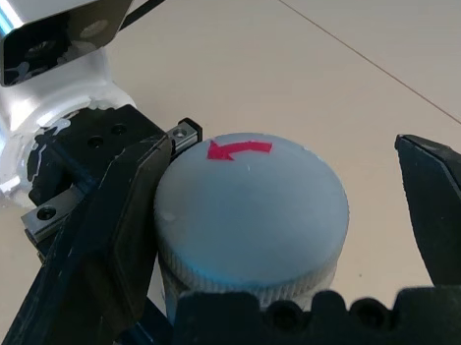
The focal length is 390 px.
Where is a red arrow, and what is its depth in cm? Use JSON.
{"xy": [217, 151], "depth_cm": 11.0}
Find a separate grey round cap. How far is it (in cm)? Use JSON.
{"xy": [253, 205], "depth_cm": 9.4}
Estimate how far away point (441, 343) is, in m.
0.055
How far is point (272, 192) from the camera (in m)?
0.098
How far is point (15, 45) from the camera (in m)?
0.096
